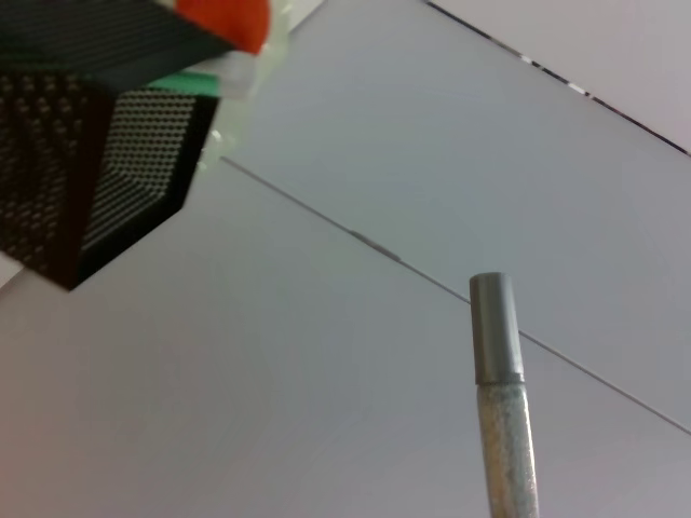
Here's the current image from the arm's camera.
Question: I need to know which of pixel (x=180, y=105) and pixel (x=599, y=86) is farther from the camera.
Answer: Pixel (x=599, y=86) sits farther back.

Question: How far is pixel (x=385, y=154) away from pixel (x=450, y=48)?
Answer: My estimate is 230mm.

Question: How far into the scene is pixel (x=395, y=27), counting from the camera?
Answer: Somewhere near 763mm.

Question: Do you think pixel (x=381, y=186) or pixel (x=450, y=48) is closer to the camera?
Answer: Pixel (x=381, y=186) is closer.

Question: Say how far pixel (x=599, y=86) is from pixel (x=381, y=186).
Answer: About 374mm, straight-line.

